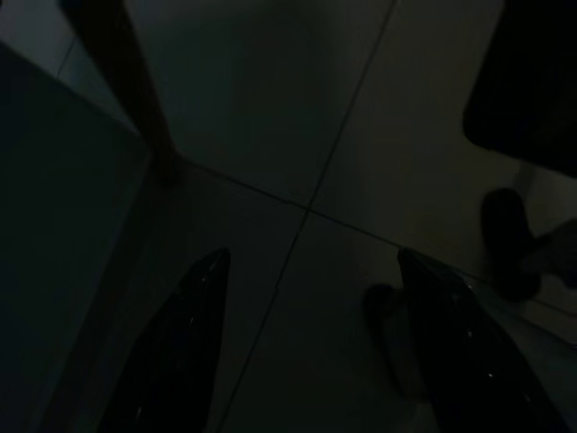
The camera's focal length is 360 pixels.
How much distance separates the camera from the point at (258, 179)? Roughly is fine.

65 centimetres

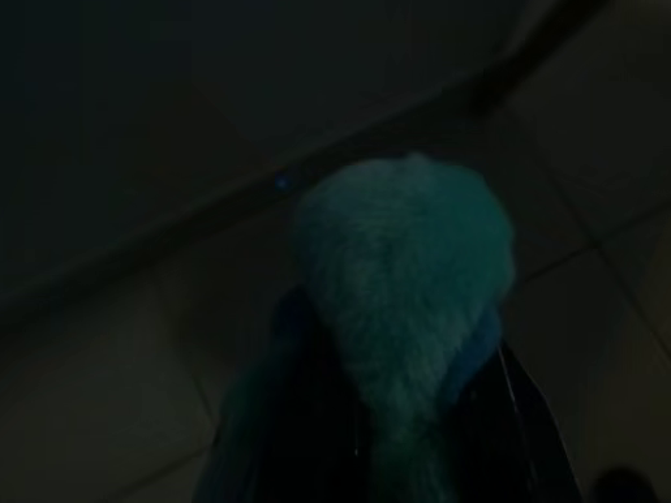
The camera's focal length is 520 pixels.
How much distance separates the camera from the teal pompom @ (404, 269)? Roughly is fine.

8 centimetres

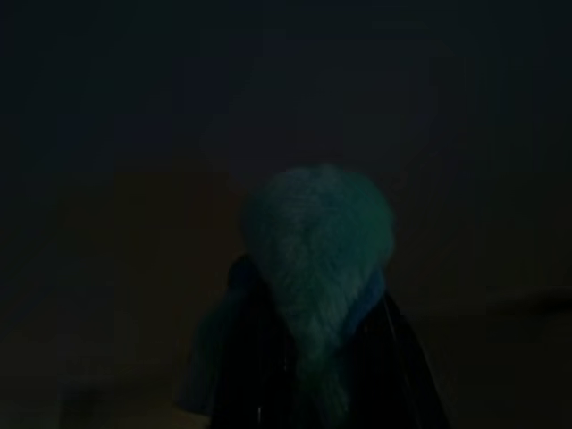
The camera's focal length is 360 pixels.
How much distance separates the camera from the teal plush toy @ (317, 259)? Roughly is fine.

7 centimetres

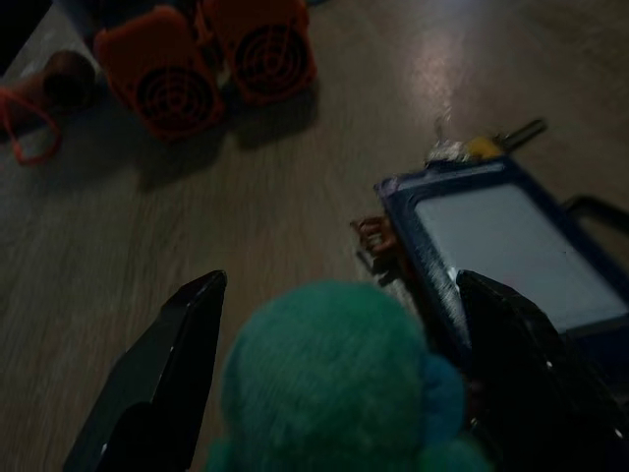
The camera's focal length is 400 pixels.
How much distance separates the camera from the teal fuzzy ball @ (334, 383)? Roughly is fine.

10 centimetres

